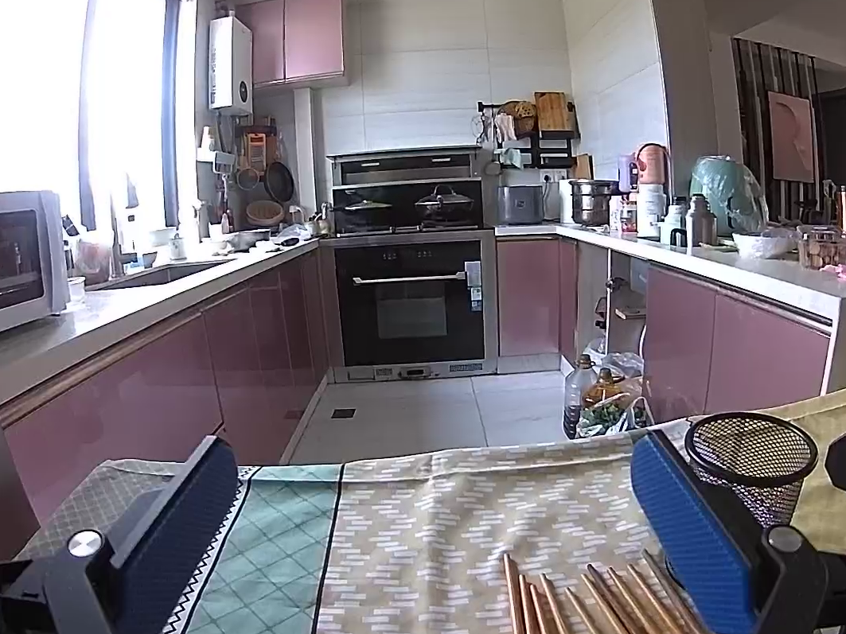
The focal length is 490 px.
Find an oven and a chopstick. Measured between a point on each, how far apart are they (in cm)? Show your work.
Oven: at (414, 297), depth ≈ 254.5 cm
Chopstick: at (511, 577), depth ≈ 28.3 cm
Difference across the image ≈ 24.8 cm
Depth difference = 254.5 - 28.3 = 226.2 cm
Straight-line distance = √(difference across the image² + depth difference²) = √(24.8² + 226.2²) = 227.6 cm
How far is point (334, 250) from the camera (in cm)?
247.8
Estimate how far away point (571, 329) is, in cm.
244.0
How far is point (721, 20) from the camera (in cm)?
265.0
